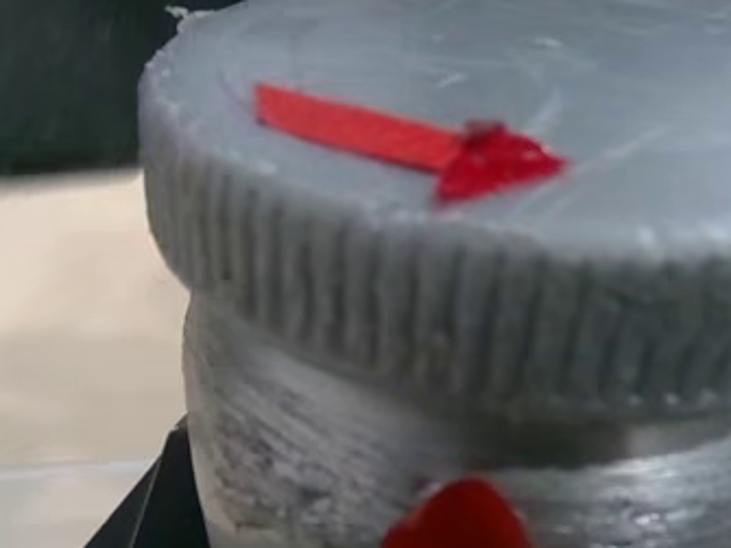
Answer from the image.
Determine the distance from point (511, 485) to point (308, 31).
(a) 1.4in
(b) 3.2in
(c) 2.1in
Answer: (a)
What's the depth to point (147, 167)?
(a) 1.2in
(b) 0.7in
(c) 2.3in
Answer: (c)
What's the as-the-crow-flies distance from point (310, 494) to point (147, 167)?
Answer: 0.9in
